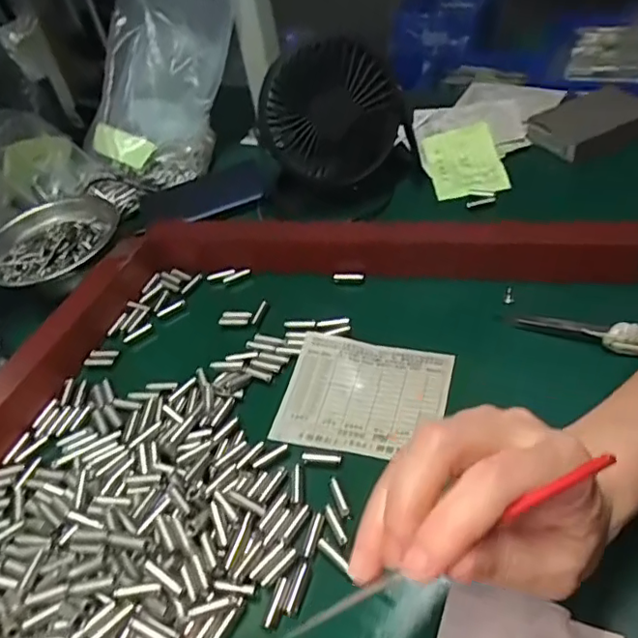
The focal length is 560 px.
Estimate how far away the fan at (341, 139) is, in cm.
54.7
